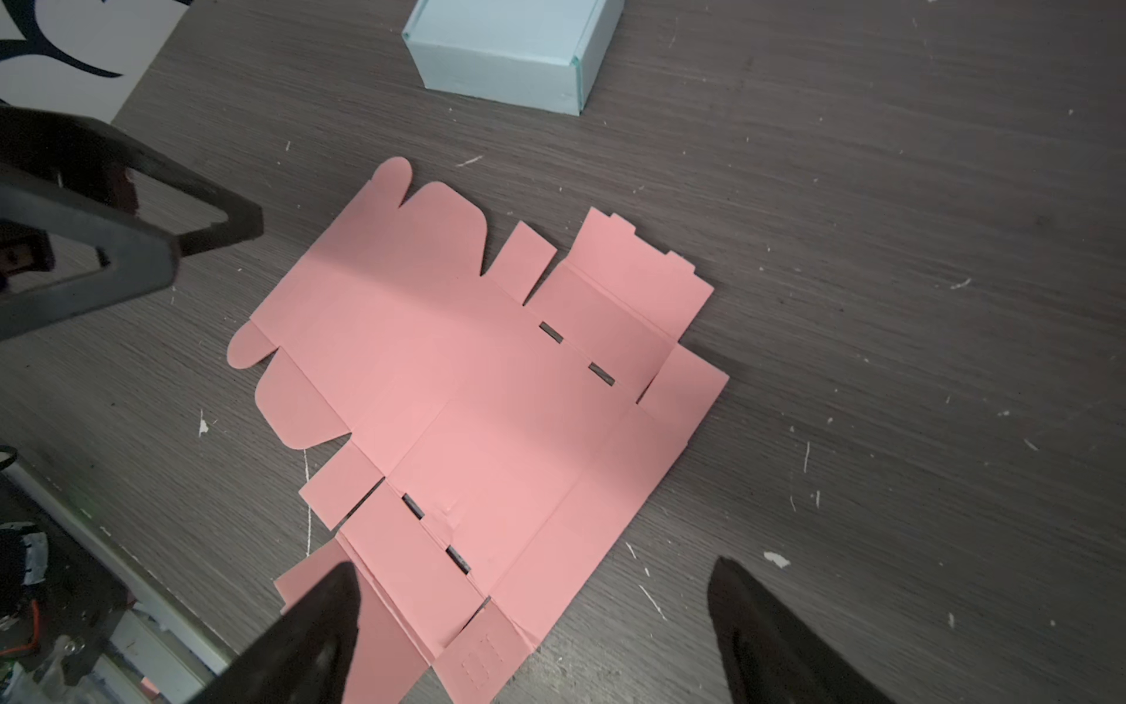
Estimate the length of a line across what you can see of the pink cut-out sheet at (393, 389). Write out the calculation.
Actual span ≈ 32.3 cm
Edge pixels: (267, 296), (609, 548)
Span in pixels = √((609 − 267)² + (548 − 296)²) = 425 px
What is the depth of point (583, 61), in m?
0.284
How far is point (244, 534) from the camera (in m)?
0.285
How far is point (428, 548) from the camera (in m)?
0.256
